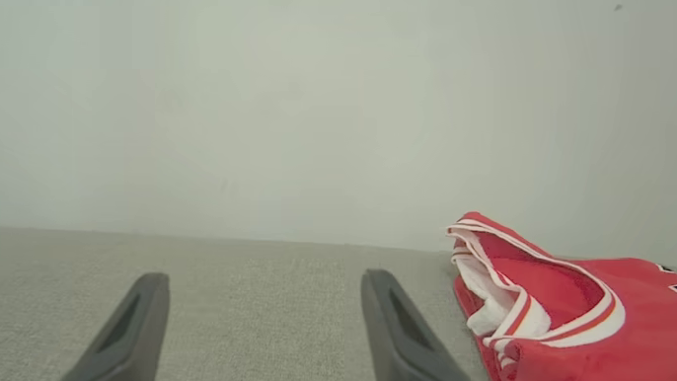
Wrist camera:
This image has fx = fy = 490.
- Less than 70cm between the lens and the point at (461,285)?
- yes
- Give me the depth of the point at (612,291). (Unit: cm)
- 30cm
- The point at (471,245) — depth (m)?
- 0.36m
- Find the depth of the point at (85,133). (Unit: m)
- 0.55m
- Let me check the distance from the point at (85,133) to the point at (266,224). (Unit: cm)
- 24cm
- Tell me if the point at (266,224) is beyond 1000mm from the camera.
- no
